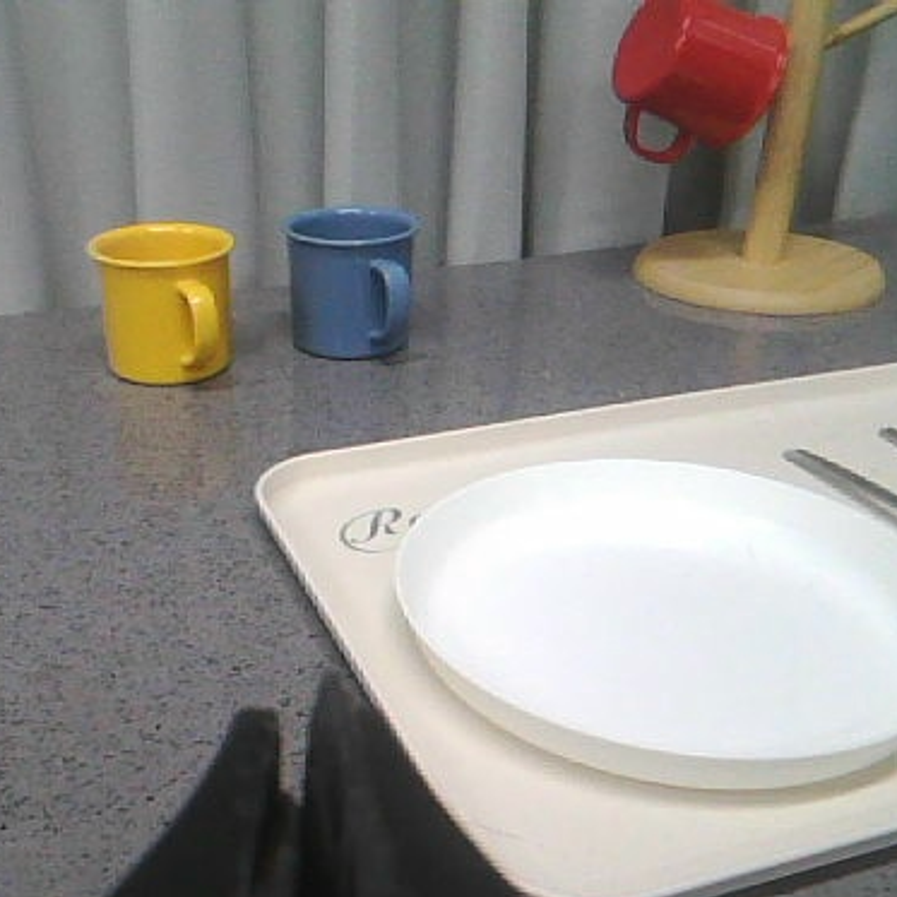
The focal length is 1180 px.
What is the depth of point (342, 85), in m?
0.725
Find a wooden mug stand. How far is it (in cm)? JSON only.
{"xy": [775, 270], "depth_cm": 74.2}
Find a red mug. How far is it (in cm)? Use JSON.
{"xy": [701, 61], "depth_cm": 64.9}
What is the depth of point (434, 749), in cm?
35.4
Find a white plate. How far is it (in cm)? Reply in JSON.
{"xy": [705, 626], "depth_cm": 40.5}
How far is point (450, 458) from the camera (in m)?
0.528
